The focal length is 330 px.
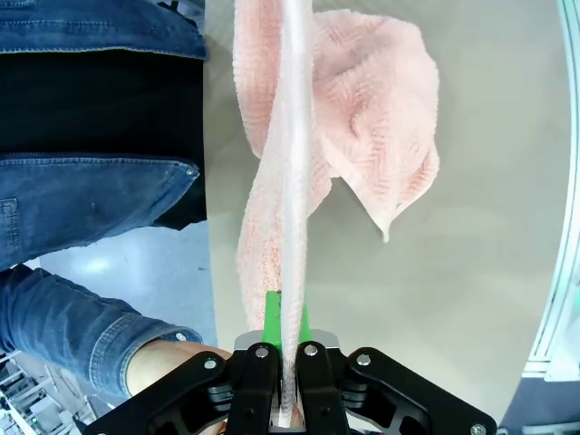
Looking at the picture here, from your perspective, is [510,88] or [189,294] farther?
[189,294]

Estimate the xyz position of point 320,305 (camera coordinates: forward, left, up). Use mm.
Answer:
(541, -53, -140)

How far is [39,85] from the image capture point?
264 millimetres

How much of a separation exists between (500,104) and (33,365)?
521.2 centimetres

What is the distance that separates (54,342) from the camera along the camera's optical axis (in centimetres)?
26.8

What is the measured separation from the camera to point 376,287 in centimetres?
50.0

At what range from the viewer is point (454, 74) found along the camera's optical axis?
389 mm

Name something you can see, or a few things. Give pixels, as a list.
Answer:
- band (292, 181)

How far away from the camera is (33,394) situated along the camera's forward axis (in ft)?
9.614

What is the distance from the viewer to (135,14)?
35.6 cm

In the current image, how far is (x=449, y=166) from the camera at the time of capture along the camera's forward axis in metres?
0.423

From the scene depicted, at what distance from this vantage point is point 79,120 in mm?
319

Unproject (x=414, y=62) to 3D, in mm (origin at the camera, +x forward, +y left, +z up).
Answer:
(349, -154, 195)

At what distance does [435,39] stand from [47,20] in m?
0.503

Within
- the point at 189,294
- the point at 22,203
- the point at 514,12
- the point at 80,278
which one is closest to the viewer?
the point at 22,203

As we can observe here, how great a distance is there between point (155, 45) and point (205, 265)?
1447 millimetres

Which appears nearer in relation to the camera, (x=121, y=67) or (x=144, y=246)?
(x=121, y=67)

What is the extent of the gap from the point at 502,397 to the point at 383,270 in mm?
351
